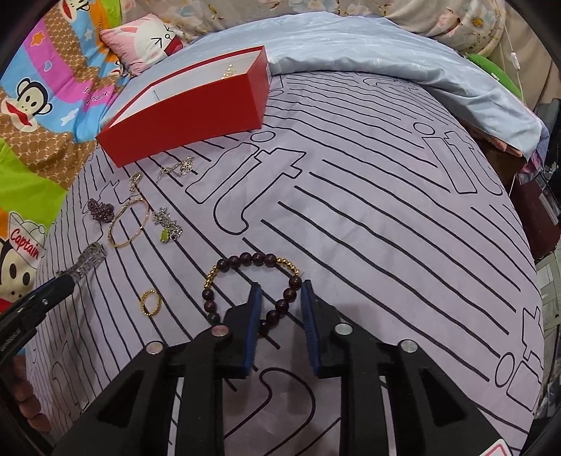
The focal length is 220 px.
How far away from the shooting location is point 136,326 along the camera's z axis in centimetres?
12.8

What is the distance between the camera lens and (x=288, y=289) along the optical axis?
12.5cm

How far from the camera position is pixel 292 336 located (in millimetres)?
114

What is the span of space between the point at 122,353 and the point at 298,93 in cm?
34.3

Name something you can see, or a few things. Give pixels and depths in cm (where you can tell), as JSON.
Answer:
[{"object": "dark-and-gold beaded bracelet", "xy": [252, 281]}, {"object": "lilac sheet", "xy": [368, 218], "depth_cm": 14.0}]

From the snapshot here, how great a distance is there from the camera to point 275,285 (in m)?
0.13

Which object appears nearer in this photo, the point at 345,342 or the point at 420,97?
the point at 345,342

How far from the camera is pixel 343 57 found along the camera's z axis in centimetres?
25.9

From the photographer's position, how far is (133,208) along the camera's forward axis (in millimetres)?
190

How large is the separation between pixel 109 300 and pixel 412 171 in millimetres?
286

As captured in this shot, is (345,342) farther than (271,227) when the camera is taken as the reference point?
No

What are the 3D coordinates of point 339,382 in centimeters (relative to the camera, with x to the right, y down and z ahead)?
(3.2, 8.0, 9.6)

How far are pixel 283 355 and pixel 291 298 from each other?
3.4cm

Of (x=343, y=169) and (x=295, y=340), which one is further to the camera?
(x=343, y=169)

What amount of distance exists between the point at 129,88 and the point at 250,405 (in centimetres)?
80.5

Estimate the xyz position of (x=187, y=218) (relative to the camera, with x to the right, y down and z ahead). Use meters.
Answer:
(-0.078, -0.014, 0.168)

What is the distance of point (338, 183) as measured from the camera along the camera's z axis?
159 millimetres

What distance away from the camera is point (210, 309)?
0.12 metres
